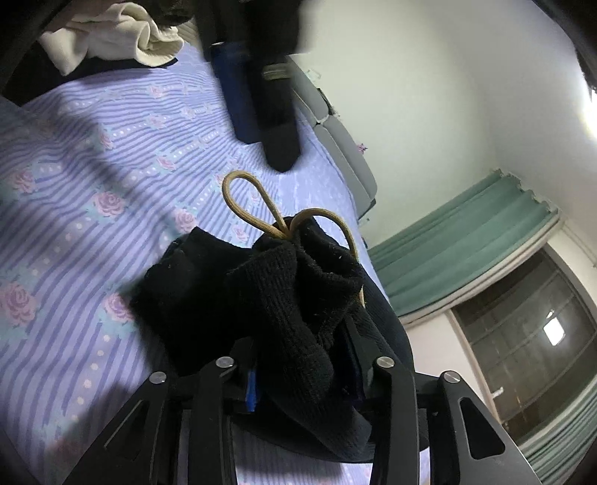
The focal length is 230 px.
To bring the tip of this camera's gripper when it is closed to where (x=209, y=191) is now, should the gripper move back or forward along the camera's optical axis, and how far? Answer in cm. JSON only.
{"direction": "forward", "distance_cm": 3.8}

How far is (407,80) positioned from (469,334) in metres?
2.442

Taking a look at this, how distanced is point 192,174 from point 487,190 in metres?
3.015

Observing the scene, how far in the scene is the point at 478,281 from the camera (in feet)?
4.976

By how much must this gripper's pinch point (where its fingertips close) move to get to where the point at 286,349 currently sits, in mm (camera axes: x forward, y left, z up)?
(-40, 6, -1)

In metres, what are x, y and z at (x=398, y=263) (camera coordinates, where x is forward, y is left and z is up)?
(2.232, -1.030, -0.066)

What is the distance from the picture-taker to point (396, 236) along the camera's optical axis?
2.526 meters

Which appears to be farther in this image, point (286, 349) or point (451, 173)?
point (451, 173)

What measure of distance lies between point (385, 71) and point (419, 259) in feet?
6.243

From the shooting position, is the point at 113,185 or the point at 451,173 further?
the point at 451,173

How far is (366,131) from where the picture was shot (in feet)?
6.227

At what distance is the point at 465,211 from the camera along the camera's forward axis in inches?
79.92

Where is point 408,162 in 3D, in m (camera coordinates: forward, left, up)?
(2.084, -1.150, 0.997)

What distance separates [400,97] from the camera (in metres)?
1.670

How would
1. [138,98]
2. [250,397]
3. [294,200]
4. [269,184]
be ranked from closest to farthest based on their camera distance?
[250,397] < [138,98] < [269,184] < [294,200]

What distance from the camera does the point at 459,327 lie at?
1544 millimetres

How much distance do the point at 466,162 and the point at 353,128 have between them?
1.490 metres

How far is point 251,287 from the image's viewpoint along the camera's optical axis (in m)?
0.093

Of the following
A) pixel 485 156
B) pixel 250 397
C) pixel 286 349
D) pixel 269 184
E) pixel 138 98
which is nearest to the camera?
pixel 250 397

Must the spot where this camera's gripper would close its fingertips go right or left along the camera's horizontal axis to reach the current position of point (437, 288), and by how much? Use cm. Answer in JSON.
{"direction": "right", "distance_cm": 122.5}

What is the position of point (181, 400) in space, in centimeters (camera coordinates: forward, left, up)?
(6.0, 4.1, -5.0)

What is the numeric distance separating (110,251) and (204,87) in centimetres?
33.6

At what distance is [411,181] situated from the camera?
2205 millimetres

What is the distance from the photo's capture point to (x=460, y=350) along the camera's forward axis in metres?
1.419

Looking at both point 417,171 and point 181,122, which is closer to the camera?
point 181,122

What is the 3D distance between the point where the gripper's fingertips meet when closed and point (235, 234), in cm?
8.4

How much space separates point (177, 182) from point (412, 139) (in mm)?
2471
